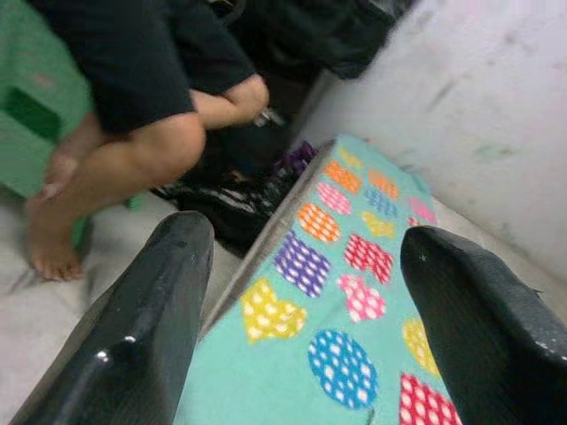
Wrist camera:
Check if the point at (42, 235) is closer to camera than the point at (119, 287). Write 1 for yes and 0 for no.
0

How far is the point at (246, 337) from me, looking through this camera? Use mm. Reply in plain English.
The depth at the point at (246, 337) is 498 mm.

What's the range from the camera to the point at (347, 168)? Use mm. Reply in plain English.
The camera sees the point at (347, 168) at a depth of 1193 mm.

